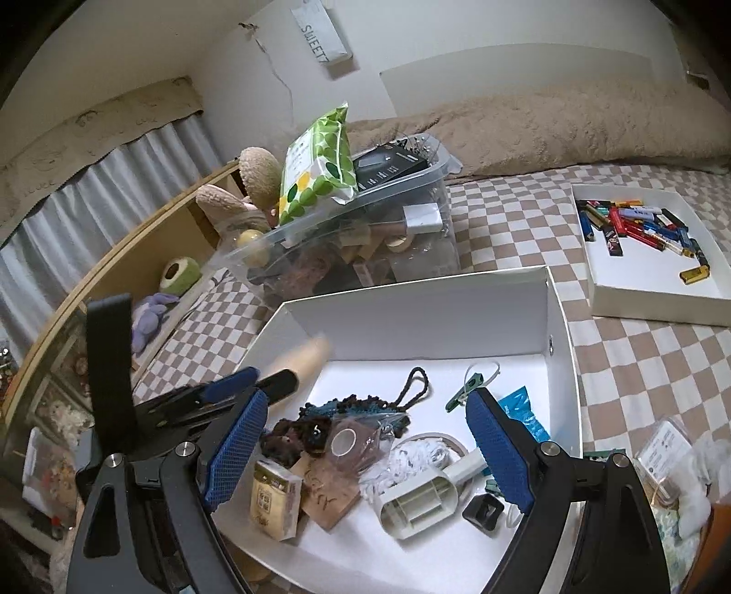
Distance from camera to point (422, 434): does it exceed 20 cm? yes
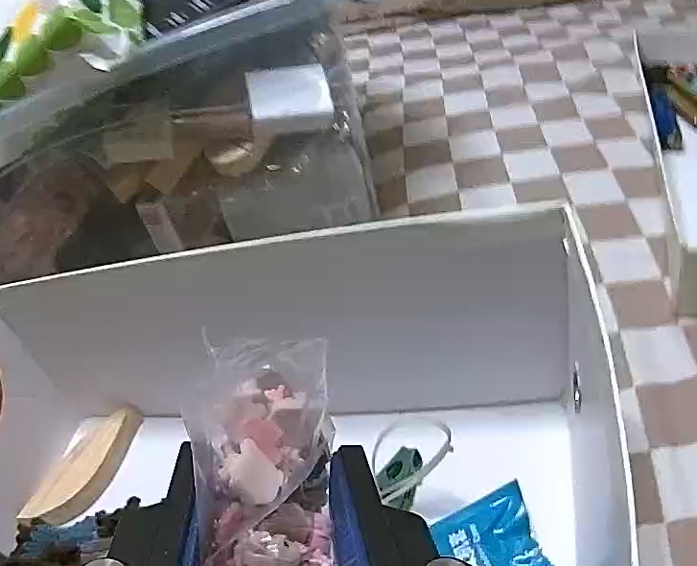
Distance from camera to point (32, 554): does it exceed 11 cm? yes
